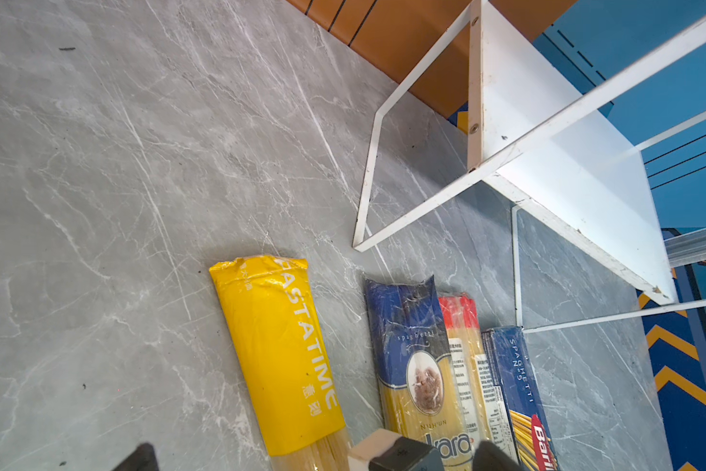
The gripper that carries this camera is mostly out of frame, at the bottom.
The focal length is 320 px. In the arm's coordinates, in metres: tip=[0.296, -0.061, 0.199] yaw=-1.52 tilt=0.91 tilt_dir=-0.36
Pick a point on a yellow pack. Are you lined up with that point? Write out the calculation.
Yellow pack: at (262, 285)
Spot straight below the gripper: (199, 426)
Error right in the picture ≈ 0.031 m
Error up in the picture ≈ 0.100 m
Picture right, in the arm's axes = (cos(yaw), sin(yaw)) = (cos(-1.52), sin(-1.52)) = (0.051, -0.999)
Picture up, in the arm's axes = (-sin(yaw), cos(yaw)) = (0.999, 0.051)
Move = error right · picture right + error up · picture up = 0.031 · (0.051, -0.999) + 0.100 · (0.999, 0.051) = (0.101, -0.026) m
New position = tip + move = (0.296, -0.061) + (0.101, -0.026) = (0.397, -0.087) m
Length of the move = √(0.101² + (-0.026)²) = 0.104 m
Lined up (within 0.02 m)? 0.104 ≥ 0.02, so no
